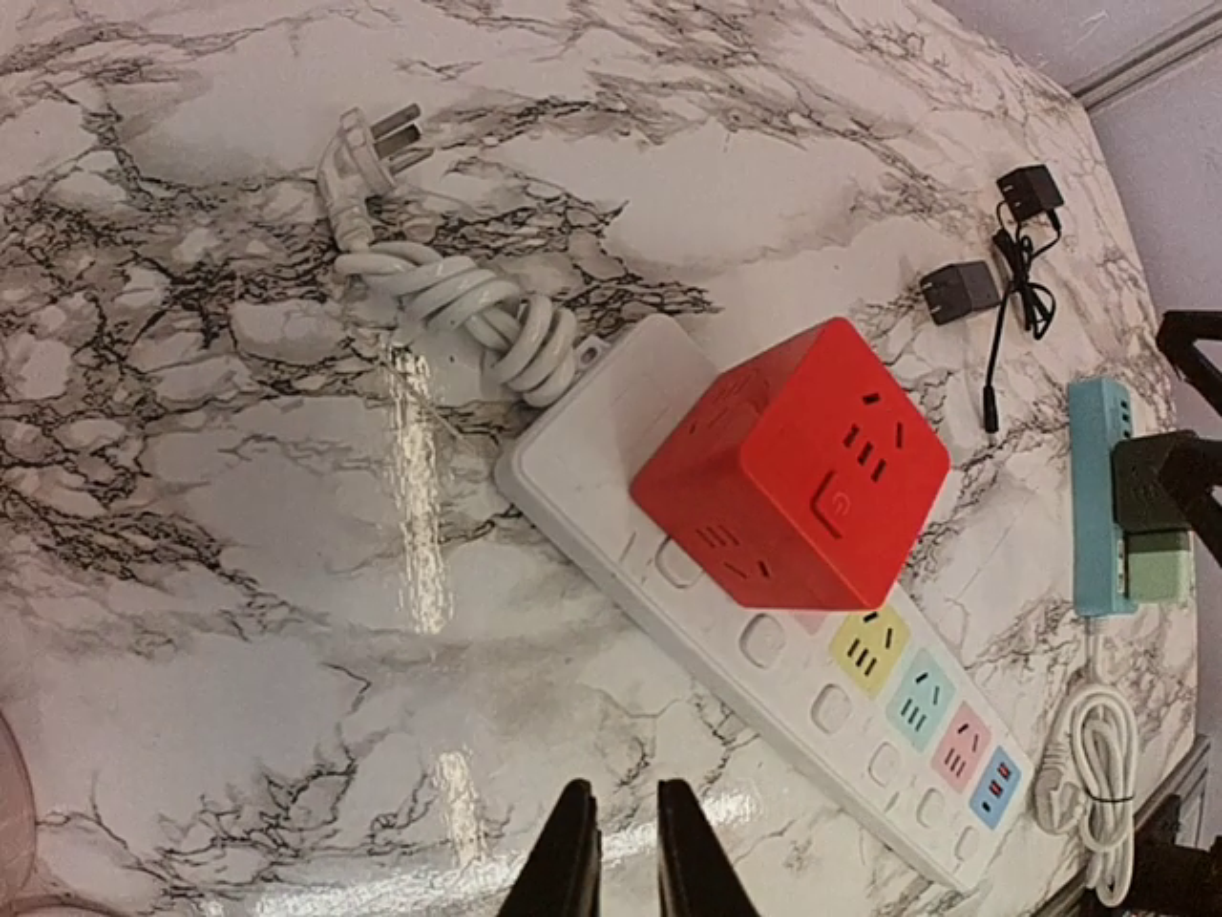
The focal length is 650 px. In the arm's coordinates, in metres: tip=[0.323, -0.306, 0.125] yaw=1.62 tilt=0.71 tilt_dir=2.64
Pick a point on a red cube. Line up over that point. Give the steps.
Red cube: at (799, 478)
Going straight down, the gripper lands at: (483, 688)
Offset right in the picture ≈ 0.058 m
Offset up in the picture ≈ 0.059 m
Picture right, in the arm's axes = (cos(yaw), sin(yaw)) = (cos(1.62), sin(1.62)) = (-0.049, 0.999)
Picture up, in the arm's axes = (-sin(yaw), cos(yaw)) = (-0.999, -0.049)
Move = offset right · picture right + offset up · picture up = 0.058 · (-0.049, 0.999) + 0.059 · (-0.999, -0.049) = (-0.062, 0.055) m
Goal = tip + move = (0.323, -0.306) + (-0.062, 0.055) = (0.261, -0.251) m
Length of the move = √((-0.062)² + 0.055²) = 0.083 m
Already lined up (within 0.02 m)? 0.083 ≥ 0.02, so no
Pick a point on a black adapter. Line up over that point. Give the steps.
Black adapter: at (957, 291)
Going straight down, the gripper lands at: (483, 688)
Offset right in the picture ≈ 0.232 m
Offset up in the picture ≈ 0.173 m
Picture right, in the arm's axes = (cos(yaw), sin(yaw)) = (cos(1.62), sin(1.62)) = (-0.049, 0.999)
Picture up, in the arm's axes = (-sin(yaw), cos(yaw)) = (-0.999, -0.049)
Move = offset right · picture right + offset up · picture up = 0.232 · (-0.049, 0.999) + 0.173 · (-0.999, -0.049) = (-0.184, 0.223) m
Goal = tip + move = (0.323, -0.306) + (-0.184, 0.223) = (0.139, -0.083) m
Length of the move = √((-0.184)² + 0.223²) = 0.289 m
Already lined up (within 0.02 m)? 0.289 ≥ 0.02, so no
